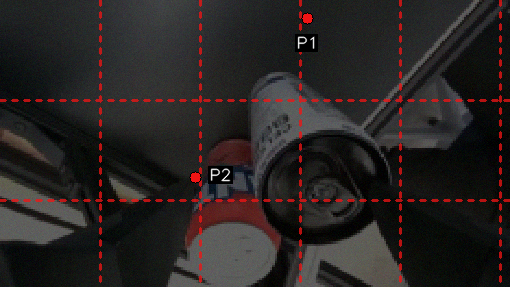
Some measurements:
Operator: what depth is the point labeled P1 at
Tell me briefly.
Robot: I'd say 22.1 cm.
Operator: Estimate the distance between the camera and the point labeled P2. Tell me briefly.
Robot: Close to 28.0 cm.
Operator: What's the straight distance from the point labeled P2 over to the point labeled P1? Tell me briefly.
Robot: Close to 19.1 cm.
